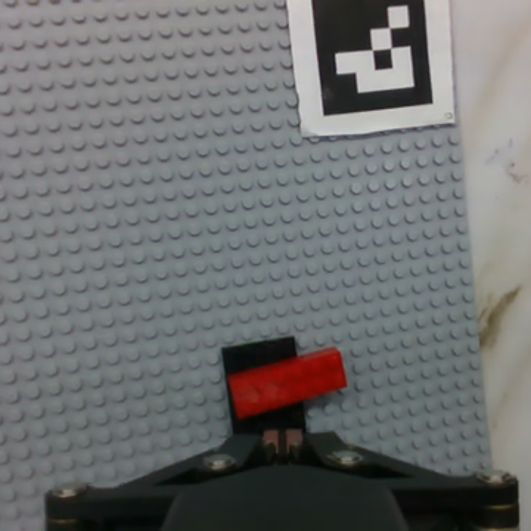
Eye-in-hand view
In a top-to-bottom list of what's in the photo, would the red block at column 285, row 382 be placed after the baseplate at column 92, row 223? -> yes
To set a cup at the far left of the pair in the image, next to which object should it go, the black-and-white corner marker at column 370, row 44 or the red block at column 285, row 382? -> the red block
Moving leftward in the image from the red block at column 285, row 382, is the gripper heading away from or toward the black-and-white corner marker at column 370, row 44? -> away from
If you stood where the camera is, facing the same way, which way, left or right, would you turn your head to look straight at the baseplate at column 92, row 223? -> left
